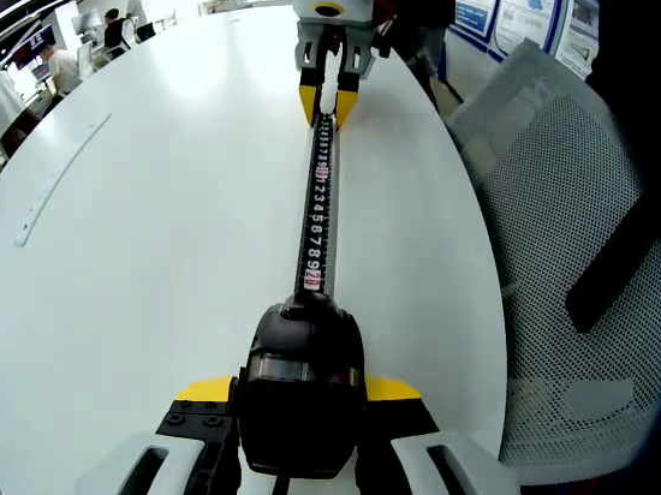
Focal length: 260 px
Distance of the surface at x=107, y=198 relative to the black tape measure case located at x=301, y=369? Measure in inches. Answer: about 11.4 inches
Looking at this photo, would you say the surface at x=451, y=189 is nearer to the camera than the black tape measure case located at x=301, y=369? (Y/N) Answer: N
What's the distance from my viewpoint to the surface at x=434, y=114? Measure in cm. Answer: about 32.7 centimeters
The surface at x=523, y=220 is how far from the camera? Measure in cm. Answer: about 21.8 centimeters
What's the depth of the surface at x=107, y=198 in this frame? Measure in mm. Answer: about 202 millimeters
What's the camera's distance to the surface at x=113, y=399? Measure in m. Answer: about 0.113 meters
